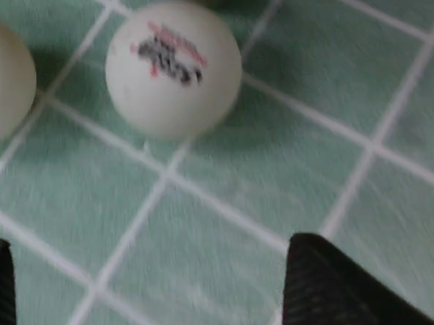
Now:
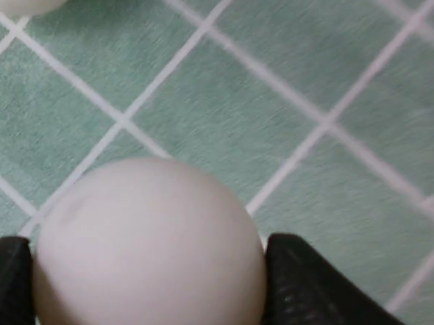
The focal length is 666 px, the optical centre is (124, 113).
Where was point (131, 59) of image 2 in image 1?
out of view
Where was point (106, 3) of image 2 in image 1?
out of view
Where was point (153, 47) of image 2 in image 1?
out of view
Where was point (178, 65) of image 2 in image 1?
out of view
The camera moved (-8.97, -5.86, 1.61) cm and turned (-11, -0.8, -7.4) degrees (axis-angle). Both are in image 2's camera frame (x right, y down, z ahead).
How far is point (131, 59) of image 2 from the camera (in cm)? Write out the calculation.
Same point in image 1: out of view, so can't triangulate
Depth: about 23.5 cm
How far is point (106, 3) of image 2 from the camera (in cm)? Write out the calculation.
Same point in image 1: out of view, so can't triangulate
Depth: about 24.0 cm
